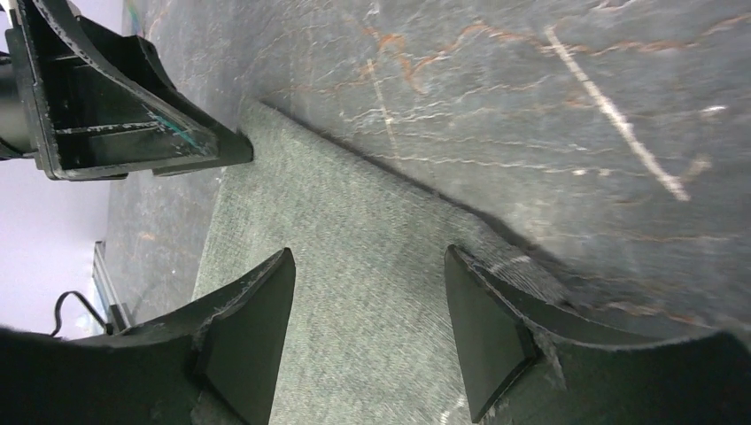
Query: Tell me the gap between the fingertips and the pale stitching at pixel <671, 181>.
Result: ~9.8 cm
